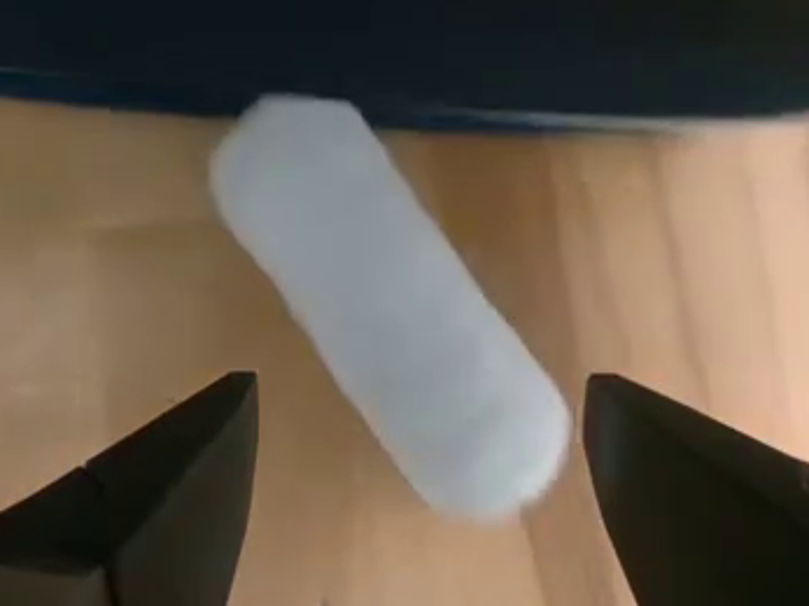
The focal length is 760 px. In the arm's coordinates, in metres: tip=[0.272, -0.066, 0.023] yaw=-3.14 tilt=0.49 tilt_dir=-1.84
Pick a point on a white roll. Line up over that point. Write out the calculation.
White roll: at (285, 168)
Where the gripper would land: (388, 386)
Offset right in the image ~ -0.022 m
Offset up in the image ~ 0.039 m
Image right, in the arm's axes = (cos(yaw), sin(yaw)) = (cos(-3.14), sin(-3.14)) = (-1.000, -0.002)
Image up, in the arm's axes = (-sin(yaw), cos(yaw)) = (0.002, -1.000)
Move = offset right * image right + offset up * image up = -0.022 * (-1.000, -0.002) + 0.039 * (0.002, -1.000) = (0.022, -0.039) m
Goal = tip + move = (0.272, -0.066) + (0.022, -0.039) = (0.294, -0.105) m
Length of the move = sqrt(0.022**2 + (-0.039)**2) = 0.045 m
Lined up to begin with (within 0.02 m)? 0.045 >= 0.02, so no
